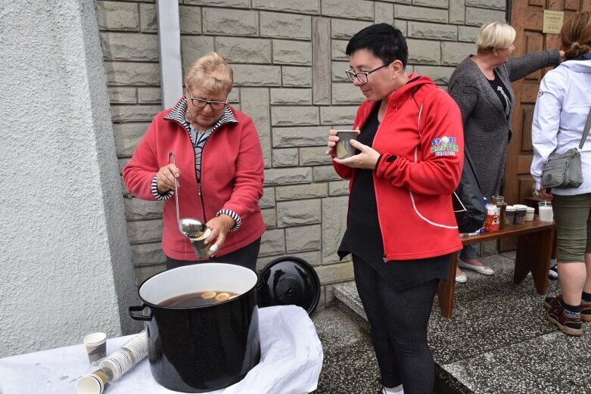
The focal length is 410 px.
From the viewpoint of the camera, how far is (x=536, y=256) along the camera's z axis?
124 inches

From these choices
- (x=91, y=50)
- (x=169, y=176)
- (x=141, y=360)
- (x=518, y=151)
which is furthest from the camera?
(x=518, y=151)

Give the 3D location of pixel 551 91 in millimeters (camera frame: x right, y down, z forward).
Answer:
(1492, -614, 2363)

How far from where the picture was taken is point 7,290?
168 centimetres

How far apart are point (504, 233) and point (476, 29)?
1.76 meters

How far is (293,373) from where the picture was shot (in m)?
1.18

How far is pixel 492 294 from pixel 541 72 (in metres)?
2.21

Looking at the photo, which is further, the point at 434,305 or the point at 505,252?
the point at 505,252

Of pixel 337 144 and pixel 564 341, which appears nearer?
pixel 337 144

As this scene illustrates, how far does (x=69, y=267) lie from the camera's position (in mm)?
1790

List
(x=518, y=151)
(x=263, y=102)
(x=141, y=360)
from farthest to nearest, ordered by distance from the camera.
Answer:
(x=518, y=151), (x=263, y=102), (x=141, y=360)

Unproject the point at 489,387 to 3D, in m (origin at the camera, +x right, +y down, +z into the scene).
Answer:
(0.98, 0.96, 2.03)

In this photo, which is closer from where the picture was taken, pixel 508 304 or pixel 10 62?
pixel 10 62

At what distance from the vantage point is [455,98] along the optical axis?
300 cm

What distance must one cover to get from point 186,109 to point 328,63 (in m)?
1.47

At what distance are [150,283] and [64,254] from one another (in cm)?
78

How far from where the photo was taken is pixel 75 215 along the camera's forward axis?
1.77 meters

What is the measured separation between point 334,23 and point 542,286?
253cm

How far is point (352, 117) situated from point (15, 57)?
2.14m

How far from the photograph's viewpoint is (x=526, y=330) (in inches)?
103

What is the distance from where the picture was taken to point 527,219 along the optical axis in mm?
3256

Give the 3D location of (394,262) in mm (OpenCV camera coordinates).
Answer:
(396, 260, 1617)

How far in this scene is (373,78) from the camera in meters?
1.57
